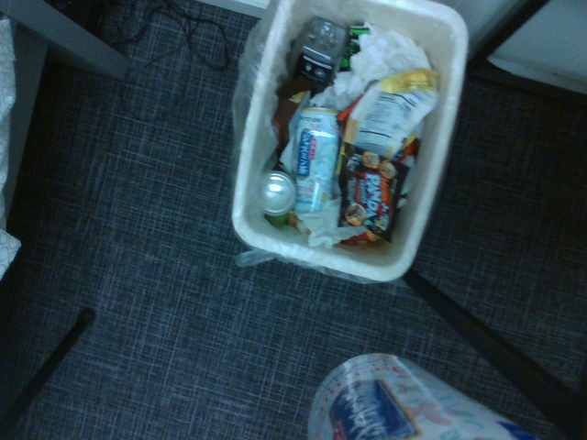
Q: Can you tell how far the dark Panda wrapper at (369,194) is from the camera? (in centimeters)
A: 71.8 centimeters
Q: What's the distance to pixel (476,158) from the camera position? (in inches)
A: 40.6 inches
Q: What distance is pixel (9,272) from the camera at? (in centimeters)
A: 108.0 centimeters
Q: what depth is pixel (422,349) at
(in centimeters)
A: 105.3 centimeters
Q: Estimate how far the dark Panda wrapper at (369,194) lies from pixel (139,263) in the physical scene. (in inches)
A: 21.1 inches
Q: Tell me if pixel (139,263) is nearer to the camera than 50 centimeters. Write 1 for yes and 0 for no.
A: 0
